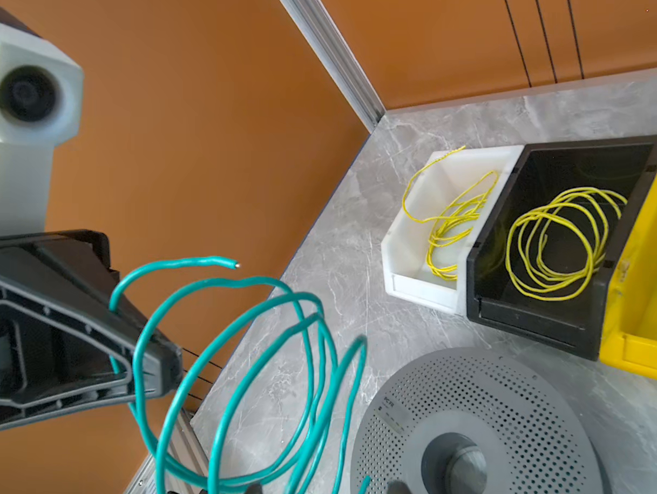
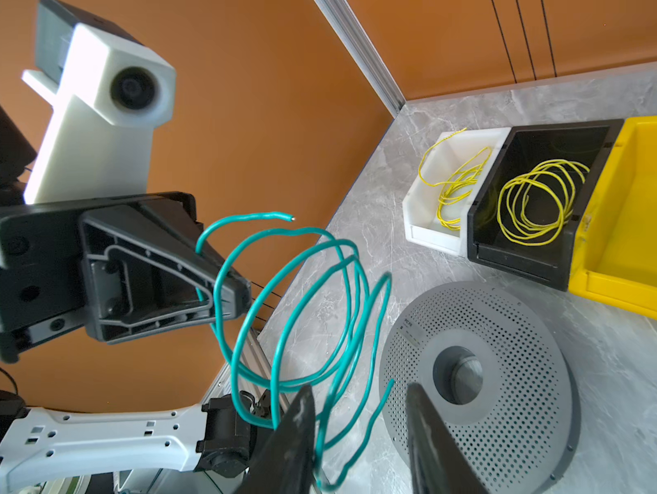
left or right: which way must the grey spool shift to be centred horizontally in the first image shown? left
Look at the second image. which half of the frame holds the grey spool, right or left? right
